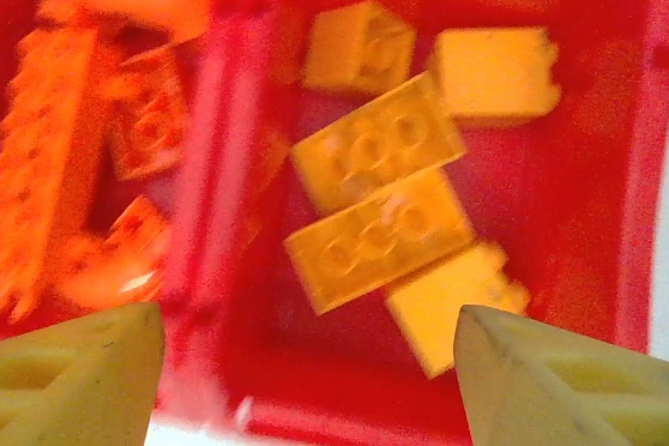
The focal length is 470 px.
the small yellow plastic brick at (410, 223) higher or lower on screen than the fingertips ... higher
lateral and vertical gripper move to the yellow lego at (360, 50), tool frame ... right: 1.9cm, then up: 2.8cm
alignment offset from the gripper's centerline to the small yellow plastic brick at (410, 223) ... right: 3.8cm, then down: 3.0cm
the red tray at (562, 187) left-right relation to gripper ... right
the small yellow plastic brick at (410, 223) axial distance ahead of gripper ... 8.0cm
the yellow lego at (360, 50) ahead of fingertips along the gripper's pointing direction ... 11.0cm
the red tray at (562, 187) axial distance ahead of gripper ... 6.9cm
